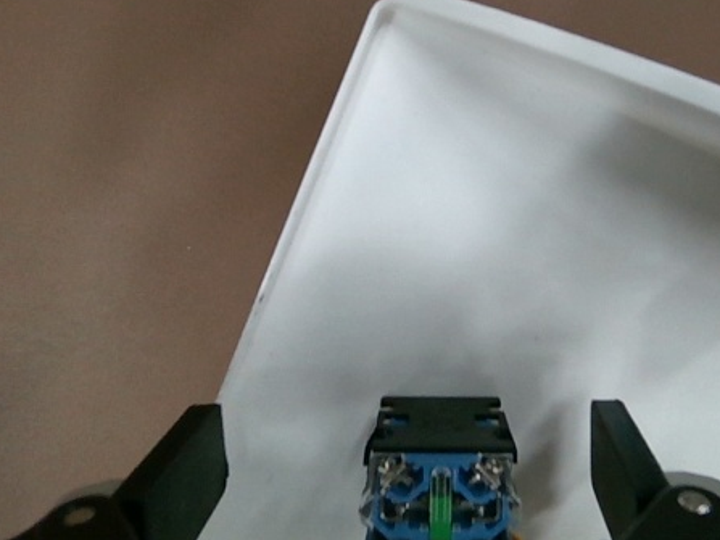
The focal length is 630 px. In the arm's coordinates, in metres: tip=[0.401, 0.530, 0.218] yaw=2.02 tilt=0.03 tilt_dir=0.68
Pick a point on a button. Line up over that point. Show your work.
Button: at (440, 481)
Going straight down, the gripper lands at: (407, 411)
Offset right in the picture ≈ 0.009 m
Offset up in the picture ≈ -0.002 m
Picture right, in the arm's axes = (cos(yaw), sin(yaw)) = (cos(2.02), sin(2.02)) = (-0.434, 0.901)
Picture up, in the arm's axes = (-sin(yaw), cos(yaw)) = (-0.901, -0.434)
Move = offset right × picture right + offset up × picture up = 0.009 × (-0.434, 0.901) + (-0.002) × (-0.901, -0.434) = (-0.002, 0.009) m
New position = tip + move = (0.401, 0.530) + (-0.002, 0.009) = (0.399, 0.539) m
Distance to move = √((-0.002)² + 0.009²) = 0.009 m
Lined up before the move (within 0.02 m)? 0.009 < 0.02, so yes
